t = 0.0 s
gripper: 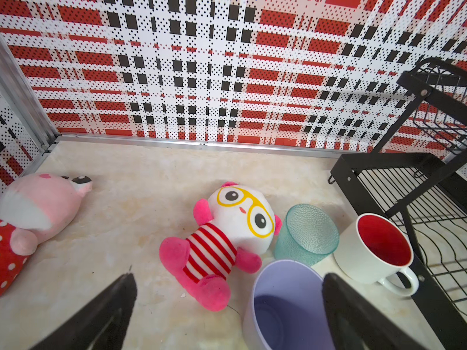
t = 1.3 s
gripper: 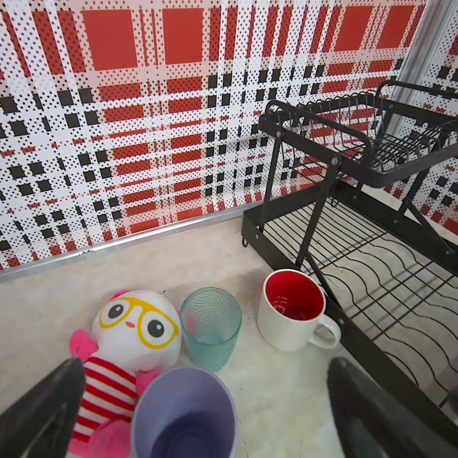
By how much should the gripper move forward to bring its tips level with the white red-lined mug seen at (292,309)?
25.1 cm
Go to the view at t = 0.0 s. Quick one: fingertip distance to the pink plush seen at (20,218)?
33.0 cm
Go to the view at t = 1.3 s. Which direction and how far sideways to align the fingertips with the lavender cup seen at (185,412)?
left: 2.0 cm
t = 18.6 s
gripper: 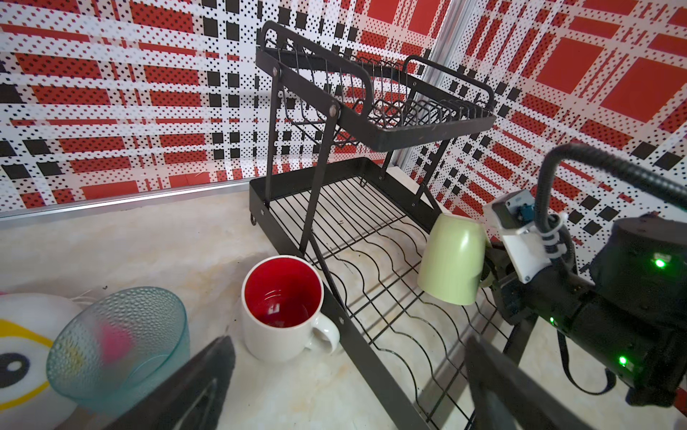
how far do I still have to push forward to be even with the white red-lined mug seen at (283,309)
16.1 cm
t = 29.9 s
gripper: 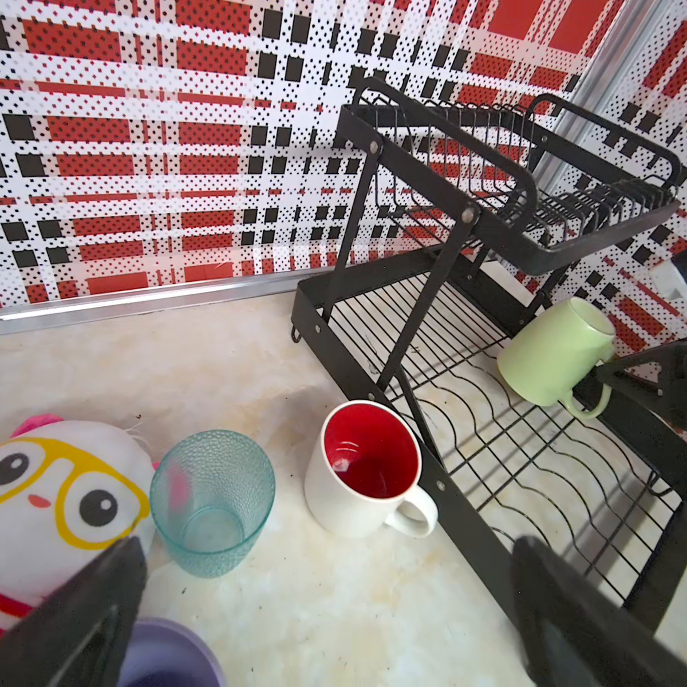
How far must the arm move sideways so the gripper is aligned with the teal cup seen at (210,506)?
left: 9.6 cm
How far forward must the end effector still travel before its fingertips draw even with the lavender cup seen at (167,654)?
4.4 cm
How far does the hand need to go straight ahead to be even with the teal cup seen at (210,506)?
16.9 cm
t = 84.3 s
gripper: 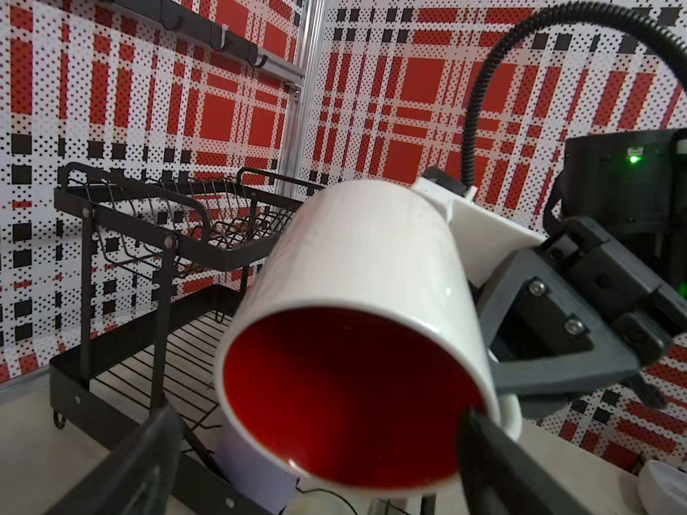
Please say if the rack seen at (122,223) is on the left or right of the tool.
left
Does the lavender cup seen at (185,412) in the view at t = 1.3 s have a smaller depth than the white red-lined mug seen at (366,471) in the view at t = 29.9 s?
yes
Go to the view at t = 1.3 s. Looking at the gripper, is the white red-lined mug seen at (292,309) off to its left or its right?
right
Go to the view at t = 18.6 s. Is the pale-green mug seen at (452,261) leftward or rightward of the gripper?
right
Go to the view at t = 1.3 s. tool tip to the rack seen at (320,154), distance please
30.3 cm
